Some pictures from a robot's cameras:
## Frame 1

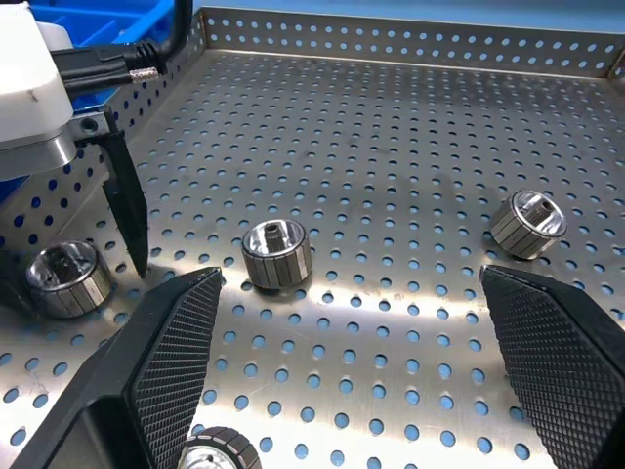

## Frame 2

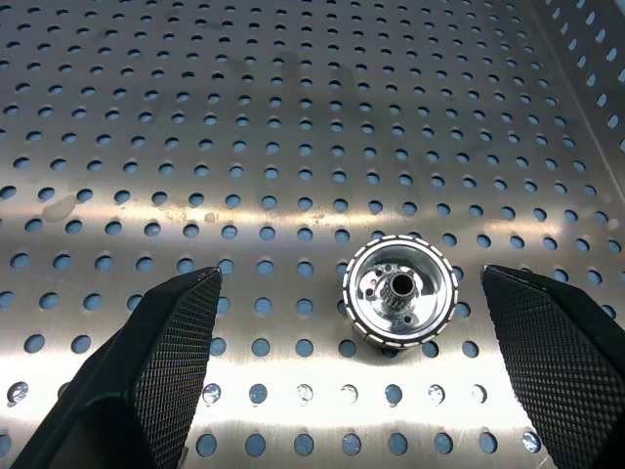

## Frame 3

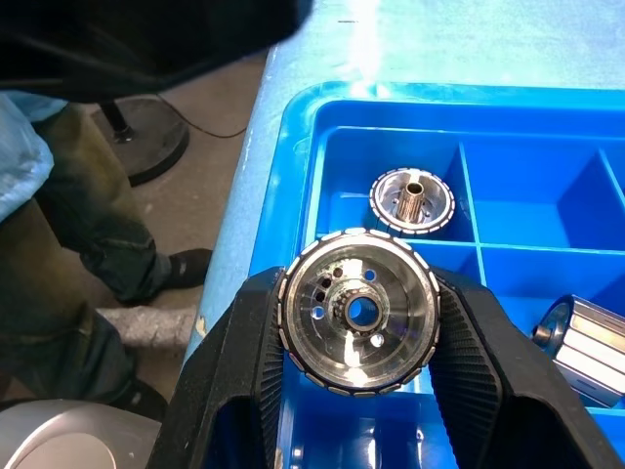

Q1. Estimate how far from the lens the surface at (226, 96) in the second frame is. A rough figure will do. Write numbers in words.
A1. Nine inches

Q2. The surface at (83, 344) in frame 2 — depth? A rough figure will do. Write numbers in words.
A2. Six inches

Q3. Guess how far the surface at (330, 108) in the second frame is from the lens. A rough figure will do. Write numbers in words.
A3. Nine inches

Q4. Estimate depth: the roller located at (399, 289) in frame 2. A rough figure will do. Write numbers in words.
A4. Six inches

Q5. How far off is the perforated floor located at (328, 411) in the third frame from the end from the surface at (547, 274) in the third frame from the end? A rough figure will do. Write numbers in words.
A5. Six inches

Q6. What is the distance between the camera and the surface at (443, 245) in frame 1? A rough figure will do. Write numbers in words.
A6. Ten inches

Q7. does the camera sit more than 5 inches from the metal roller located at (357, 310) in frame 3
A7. No

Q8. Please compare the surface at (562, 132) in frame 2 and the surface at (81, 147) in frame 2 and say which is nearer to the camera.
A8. The surface at (81, 147) in frame 2

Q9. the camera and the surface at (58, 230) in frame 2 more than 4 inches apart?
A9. Yes

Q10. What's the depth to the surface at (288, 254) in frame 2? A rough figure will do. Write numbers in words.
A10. Seven inches

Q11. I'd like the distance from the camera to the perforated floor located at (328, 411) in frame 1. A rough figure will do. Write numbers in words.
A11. Seven inches

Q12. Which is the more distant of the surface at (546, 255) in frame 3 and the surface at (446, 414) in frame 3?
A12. The surface at (546, 255) in frame 3

